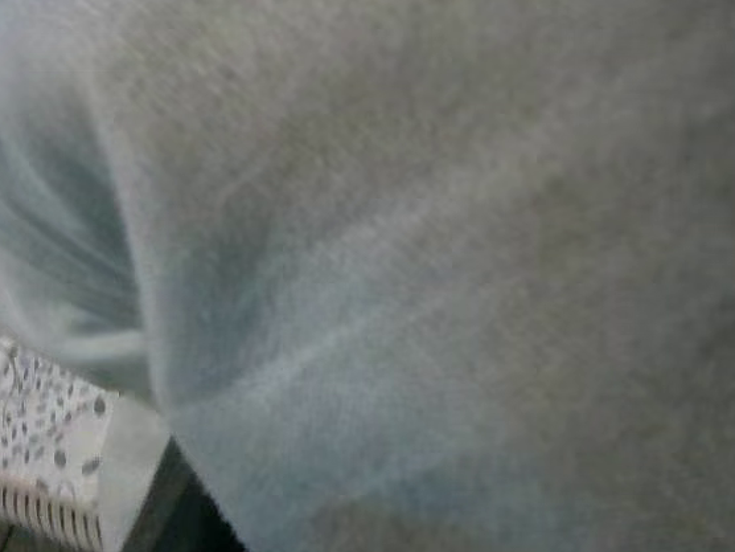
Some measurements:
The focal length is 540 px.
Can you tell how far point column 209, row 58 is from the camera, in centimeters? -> It's 6.6 centimeters away.
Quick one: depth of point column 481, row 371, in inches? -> Roughly 2.6 inches.
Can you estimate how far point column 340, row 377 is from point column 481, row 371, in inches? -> Looks like 0.7 inches.
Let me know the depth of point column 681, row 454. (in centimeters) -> Roughly 6.1 centimeters.
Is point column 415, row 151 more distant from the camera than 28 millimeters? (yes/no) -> yes
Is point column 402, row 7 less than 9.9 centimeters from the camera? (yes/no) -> yes
